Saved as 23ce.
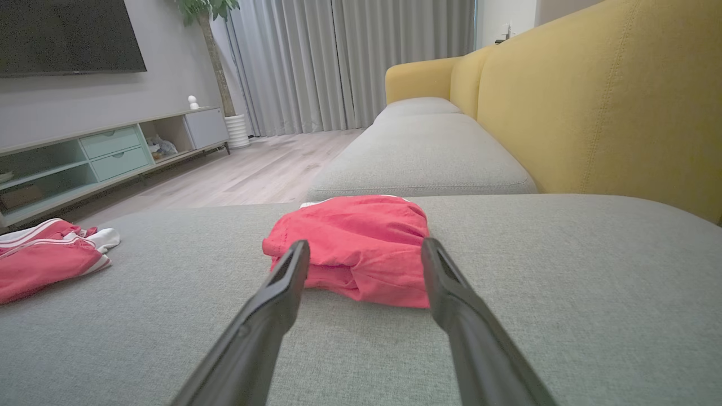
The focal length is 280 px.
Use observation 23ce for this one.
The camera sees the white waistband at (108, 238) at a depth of 40.9 centimetres.
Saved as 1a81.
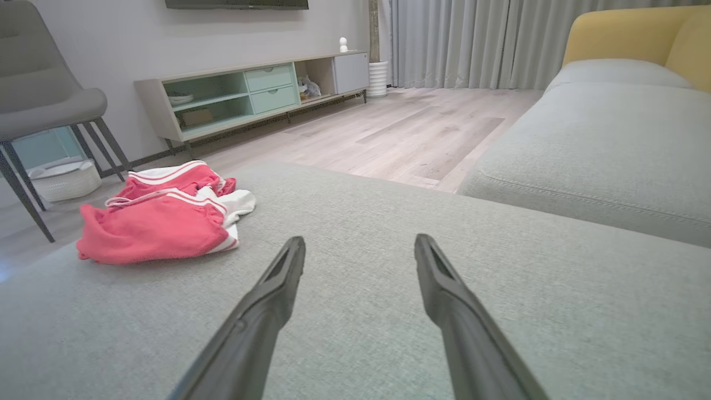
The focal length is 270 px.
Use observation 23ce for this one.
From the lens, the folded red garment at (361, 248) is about 22.6 centimetres away.
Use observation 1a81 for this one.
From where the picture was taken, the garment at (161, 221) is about 27.7 centimetres away.
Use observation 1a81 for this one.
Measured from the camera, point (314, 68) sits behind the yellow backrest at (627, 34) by 86.5 centimetres.
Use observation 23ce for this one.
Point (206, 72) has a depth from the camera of 315.6 centimetres.
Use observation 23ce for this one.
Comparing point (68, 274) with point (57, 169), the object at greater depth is point (57, 169).
